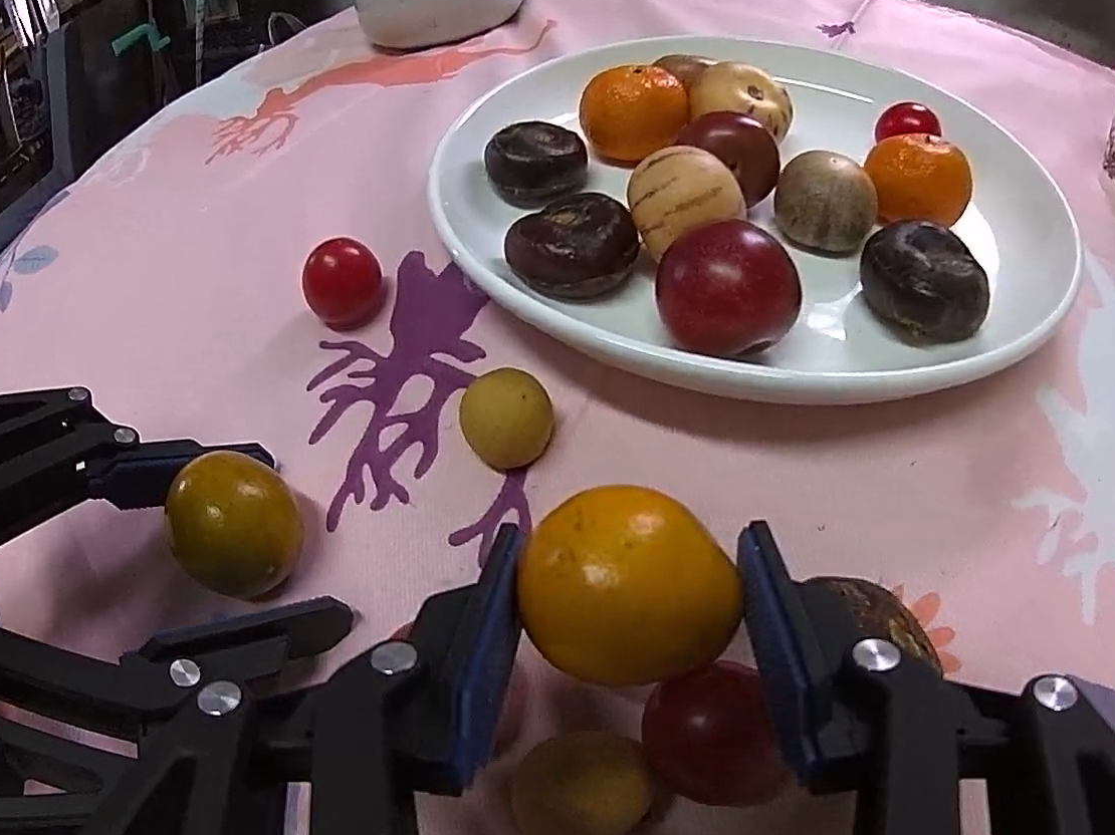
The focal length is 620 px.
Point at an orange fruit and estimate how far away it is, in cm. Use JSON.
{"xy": [627, 602], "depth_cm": 9.5}
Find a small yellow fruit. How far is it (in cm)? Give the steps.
Location: (506, 419)
Endpoints: (485, 373), (530, 465)
Size in pixels = √((530 - 485)² + (465 - 373)²) = 102 px
Actual size ≈ 2.7 cm
Distance from the camera = focal length · actual size / size in pixels = 620 · 2.7 / 102 = 16.4 cm
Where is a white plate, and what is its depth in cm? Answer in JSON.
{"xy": [747, 376], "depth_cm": 13.9}
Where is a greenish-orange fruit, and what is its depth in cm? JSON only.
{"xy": [235, 524], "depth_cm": 12.7}
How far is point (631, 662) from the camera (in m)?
0.095
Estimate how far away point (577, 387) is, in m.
0.183
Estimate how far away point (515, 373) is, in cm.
16.3
